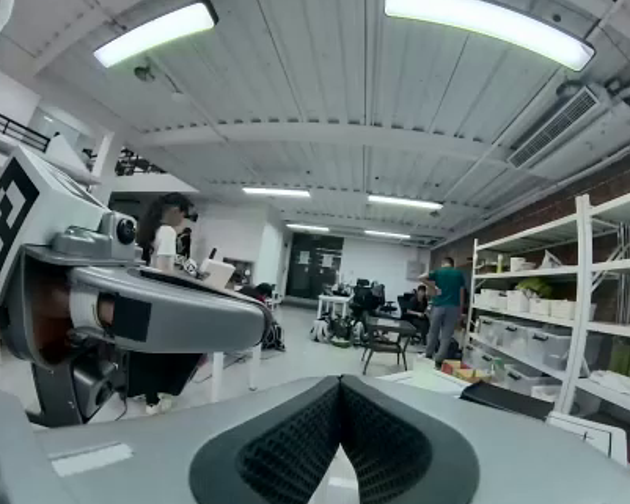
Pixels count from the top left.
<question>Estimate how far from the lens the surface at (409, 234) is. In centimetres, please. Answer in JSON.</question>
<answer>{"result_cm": 550.4}</answer>
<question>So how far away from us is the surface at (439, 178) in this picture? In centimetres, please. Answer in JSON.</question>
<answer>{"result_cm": 336.5}</answer>
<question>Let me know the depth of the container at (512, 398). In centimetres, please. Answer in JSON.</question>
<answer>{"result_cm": 48.0}</answer>
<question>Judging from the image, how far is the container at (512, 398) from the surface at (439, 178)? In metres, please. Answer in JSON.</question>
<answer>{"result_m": 3.582}</answer>
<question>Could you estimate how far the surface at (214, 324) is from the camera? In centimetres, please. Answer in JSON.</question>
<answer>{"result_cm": 12.1}</answer>
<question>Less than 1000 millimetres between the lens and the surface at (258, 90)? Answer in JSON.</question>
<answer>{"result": false}</answer>
